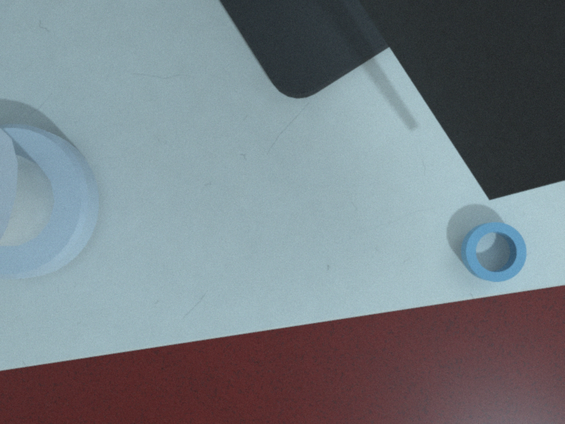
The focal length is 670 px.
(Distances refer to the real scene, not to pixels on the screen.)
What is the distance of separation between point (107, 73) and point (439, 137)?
287 mm

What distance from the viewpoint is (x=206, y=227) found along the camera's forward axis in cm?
56.2

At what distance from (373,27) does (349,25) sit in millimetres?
20

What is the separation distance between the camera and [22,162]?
502 millimetres

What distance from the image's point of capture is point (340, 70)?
0.55 metres

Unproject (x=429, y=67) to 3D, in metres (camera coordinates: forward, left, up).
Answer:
(0.430, -0.094, 0.093)

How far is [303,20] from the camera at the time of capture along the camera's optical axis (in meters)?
0.56

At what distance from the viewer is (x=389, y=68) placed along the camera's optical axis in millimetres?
561

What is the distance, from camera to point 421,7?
0.38m

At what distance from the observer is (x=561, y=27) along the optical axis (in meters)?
0.25

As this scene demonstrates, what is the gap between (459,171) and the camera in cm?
55.3

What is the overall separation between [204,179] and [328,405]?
757 mm

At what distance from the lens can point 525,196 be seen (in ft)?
1.80

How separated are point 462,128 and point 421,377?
847mm

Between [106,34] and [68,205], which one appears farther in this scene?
[106,34]

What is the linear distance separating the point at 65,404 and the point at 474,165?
1.01 meters

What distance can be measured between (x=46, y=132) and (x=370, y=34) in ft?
0.91

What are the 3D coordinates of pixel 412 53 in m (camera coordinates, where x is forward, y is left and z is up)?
(0.446, -0.086, 0.106)

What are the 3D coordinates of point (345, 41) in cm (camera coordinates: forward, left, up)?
(55.4, -5.2, 14.1)
